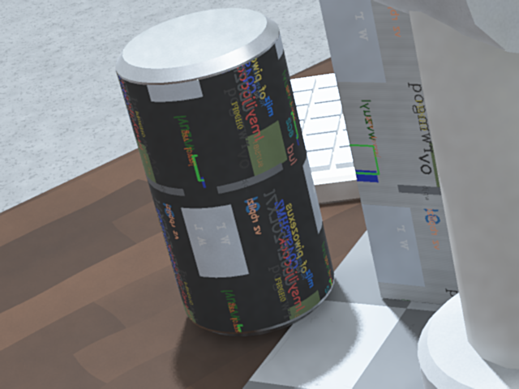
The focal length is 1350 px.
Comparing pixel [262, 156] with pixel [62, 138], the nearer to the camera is pixel [262, 156].
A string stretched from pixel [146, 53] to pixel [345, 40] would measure 7.9 cm.
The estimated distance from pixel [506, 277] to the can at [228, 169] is 13.5 cm.
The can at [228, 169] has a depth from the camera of 51.9 cm.
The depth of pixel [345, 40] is 50.6 cm.
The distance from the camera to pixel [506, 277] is 42.5 cm.
